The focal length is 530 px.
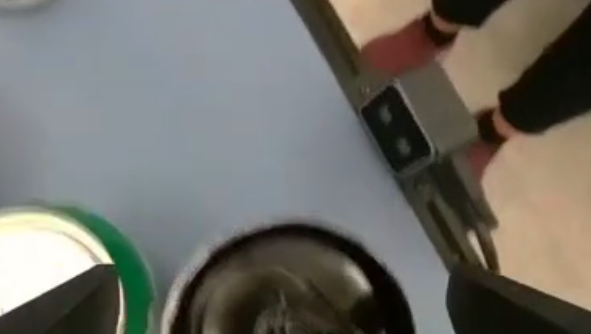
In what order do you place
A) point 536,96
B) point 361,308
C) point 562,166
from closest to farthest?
point 361,308 → point 536,96 → point 562,166

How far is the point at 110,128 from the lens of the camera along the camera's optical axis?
0.268 m

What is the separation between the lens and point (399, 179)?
29.3cm

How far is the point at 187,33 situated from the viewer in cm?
28.9

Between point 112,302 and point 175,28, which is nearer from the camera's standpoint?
point 112,302

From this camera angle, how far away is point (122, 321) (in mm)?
143

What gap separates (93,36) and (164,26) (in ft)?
0.128

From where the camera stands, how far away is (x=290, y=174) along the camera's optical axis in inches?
11.16

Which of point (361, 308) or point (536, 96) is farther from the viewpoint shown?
point (536, 96)

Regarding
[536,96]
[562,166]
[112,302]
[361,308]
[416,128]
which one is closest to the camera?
[112,302]

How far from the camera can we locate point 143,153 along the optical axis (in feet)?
0.883

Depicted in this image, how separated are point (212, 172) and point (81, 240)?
0.137m

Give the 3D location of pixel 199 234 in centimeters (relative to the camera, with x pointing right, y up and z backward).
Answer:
(-5.0, -3.5, -26.8)

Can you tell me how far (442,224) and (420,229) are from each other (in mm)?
12

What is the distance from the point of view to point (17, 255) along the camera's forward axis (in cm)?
13.5

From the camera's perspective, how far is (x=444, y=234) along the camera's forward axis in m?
0.291

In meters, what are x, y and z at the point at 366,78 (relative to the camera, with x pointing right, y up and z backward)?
(0.038, 0.048, -0.298)

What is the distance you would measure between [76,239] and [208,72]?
16.3cm

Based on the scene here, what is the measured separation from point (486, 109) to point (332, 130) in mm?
1124

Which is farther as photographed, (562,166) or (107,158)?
(562,166)

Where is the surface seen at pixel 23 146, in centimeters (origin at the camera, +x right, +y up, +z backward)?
(-14.0, 1.1, -25.7)

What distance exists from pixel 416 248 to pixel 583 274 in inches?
48.54

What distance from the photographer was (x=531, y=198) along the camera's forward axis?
1.348 metres
